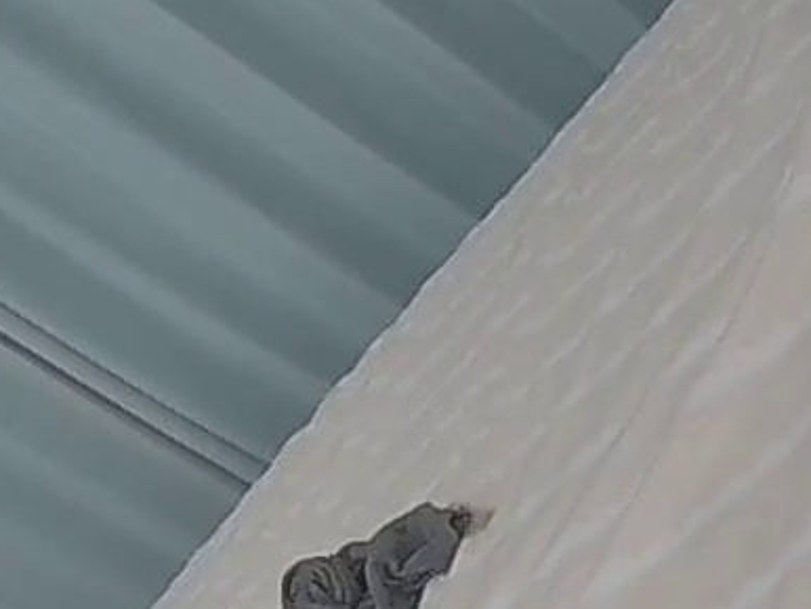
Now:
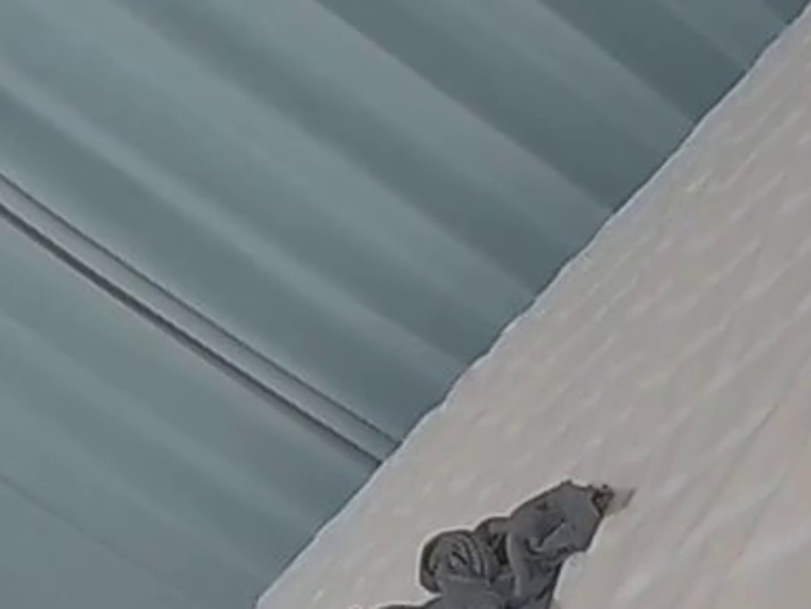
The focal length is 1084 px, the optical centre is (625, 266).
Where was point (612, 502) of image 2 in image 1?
[470, 524]
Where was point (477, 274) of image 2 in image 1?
[345, 292]
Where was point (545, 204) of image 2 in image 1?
[414, 220]
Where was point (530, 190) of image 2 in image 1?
[400, 206]
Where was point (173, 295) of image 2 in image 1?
[33, 319]
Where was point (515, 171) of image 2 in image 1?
[385, 187]
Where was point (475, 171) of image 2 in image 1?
[337, 184]
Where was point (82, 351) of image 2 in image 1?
out of view
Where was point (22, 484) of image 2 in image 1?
out of view
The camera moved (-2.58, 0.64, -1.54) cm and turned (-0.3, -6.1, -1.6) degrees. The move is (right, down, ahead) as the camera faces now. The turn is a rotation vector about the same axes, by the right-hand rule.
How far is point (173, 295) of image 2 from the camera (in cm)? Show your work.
Match in image 1: (33, 319)
Lens distortion: too large to triangulate
Estimated depth ≈ 172.9 cm
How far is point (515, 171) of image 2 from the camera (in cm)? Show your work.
Match in image 1: (385, 187)
Lens distortion: small
Without the rotation = (385, 187) rotated by (0.3, 6.1, 1.6) degrees = (506, 178)
Shift in x = 506 - 515 = -9 px, too small to triangulate
Estimated depth ≈ 164.6 cm
